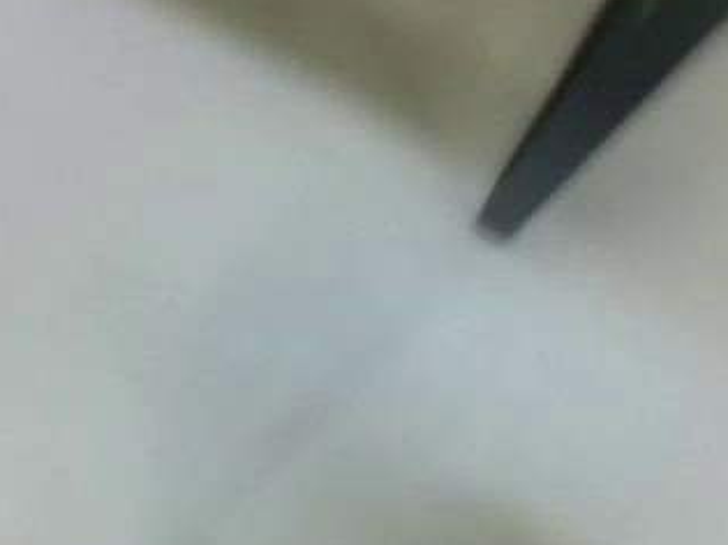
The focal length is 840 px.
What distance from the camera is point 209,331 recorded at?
0.236 meters

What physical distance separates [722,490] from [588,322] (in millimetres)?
67

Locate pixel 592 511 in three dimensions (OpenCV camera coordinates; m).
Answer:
(0.068, 0.068, 0.232)

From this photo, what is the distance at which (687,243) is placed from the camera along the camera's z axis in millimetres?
243

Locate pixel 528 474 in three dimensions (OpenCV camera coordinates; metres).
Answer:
(0.048, 0.057, 0.233)

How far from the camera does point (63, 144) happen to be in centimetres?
24.1

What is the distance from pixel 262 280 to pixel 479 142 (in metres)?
0.075

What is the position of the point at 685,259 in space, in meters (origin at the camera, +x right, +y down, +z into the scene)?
(0.097, -0.006, 0.242)

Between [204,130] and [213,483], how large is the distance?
103mm

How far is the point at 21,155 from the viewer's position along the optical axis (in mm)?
241

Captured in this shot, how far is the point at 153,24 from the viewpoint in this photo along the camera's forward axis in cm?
24.7

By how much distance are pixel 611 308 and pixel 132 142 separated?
0.149m

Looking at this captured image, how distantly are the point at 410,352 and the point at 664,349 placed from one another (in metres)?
0.076

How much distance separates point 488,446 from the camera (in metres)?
0.233

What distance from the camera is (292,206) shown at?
0.790ft

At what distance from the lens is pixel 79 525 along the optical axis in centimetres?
22.8

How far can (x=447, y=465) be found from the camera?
232mm
